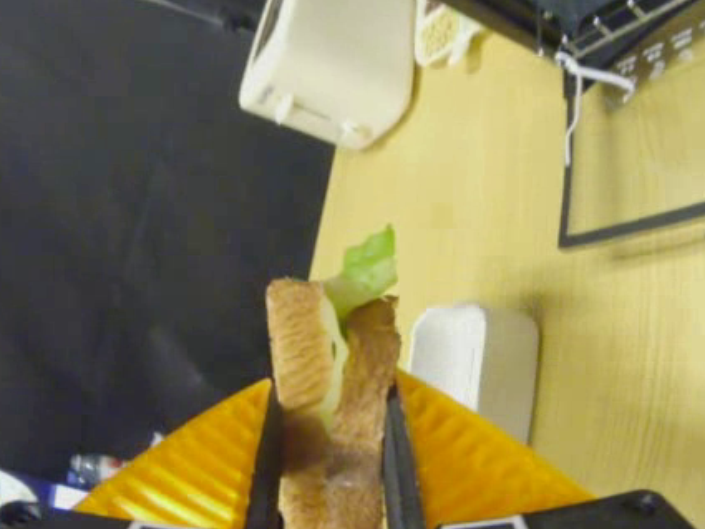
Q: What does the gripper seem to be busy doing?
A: Holding food made of bread and something leafy
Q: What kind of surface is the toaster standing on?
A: A light wood-look tabletop
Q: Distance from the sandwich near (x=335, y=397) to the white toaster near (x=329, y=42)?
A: The distance separating the white toaster near (x=329, y=42) and the sandwich near (x=335, y=397) is roughly 18 in.
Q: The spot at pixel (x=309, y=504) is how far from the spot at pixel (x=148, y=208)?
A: Measured point to point, the spot at pixel (x=148, y=208) and the spot at pixel (x=309, y=504) are 41 in apart.
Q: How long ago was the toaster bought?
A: The photo gives no way to tell when it was bought.
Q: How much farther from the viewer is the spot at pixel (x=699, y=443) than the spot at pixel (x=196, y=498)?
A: Behind the spot at pixel (x=196, y=498), at a greater camera distance, sits the spot at pixel (x=699, y=443), by 4 in.
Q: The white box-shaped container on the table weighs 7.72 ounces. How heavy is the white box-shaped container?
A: 7.72 ounces
